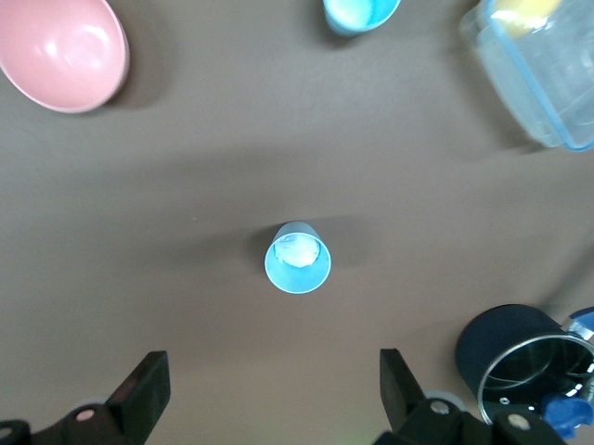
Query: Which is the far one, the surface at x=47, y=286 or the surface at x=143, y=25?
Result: The surface at x=47, y=286.
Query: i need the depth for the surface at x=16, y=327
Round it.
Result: About 52 cm.
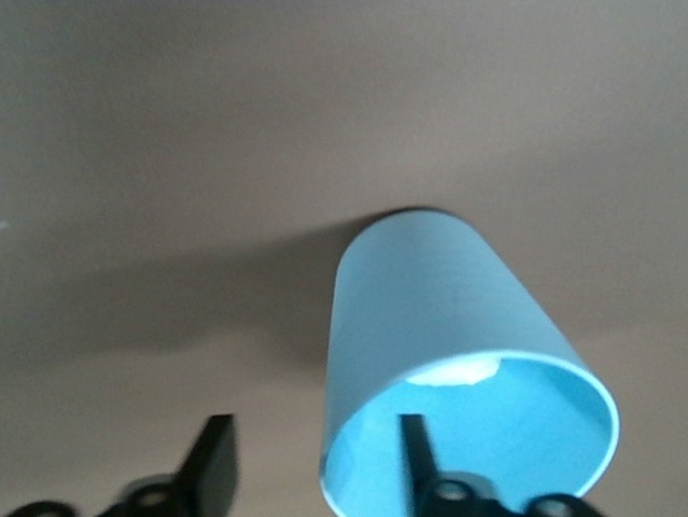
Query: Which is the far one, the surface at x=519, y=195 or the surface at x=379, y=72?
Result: The surface at x=519, y=195.
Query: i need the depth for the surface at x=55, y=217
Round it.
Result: About 19 cm.
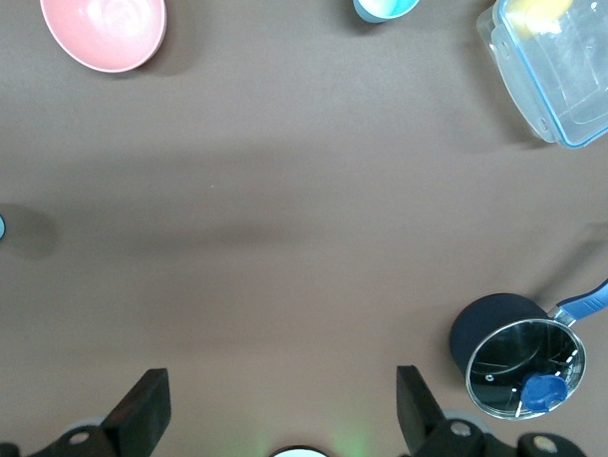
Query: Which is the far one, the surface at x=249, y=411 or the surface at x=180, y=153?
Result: The surface at x=249, y=411.
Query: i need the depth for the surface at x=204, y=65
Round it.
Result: About 50 cm.
